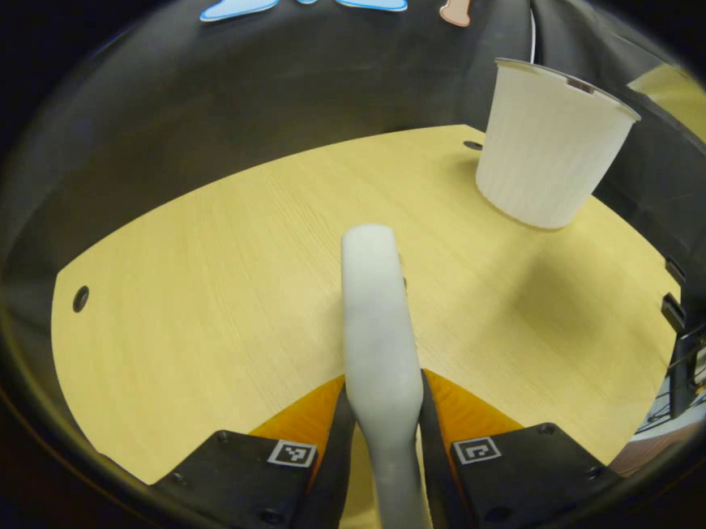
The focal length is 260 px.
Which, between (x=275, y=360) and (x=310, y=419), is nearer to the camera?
(x=310, y=419)

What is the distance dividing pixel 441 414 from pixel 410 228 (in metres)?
0.218

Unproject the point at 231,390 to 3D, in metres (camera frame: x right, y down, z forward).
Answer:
(-0.102, 0.116, 0.172)

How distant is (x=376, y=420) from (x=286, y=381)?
103mm

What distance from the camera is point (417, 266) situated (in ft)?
0.792

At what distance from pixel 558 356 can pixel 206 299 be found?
339 mm

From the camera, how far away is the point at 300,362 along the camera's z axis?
0.189 m

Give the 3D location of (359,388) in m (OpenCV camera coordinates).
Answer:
(0.002, 0.066, 0.108)

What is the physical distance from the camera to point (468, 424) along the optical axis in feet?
0.264

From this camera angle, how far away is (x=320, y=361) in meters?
0.189

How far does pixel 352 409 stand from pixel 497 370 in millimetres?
138

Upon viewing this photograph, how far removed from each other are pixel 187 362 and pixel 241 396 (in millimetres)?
63

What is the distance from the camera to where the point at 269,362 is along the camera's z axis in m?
0.188

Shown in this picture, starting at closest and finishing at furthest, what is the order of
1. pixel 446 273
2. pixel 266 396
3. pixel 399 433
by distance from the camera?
pixel 399 433, pixel 266 396, pixel 446 273

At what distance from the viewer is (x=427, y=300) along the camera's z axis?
0.220 m

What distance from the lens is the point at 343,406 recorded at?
10.8 cm

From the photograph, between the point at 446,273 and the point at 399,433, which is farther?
the point at 446,273

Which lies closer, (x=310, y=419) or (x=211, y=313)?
(x=310, y=419)

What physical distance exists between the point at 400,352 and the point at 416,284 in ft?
0.407

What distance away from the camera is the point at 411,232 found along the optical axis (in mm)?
269

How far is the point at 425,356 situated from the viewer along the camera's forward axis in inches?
7.41

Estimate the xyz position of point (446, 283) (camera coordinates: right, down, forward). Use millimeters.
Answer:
(86, 21, 229)

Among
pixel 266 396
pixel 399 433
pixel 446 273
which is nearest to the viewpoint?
pixel 399 433
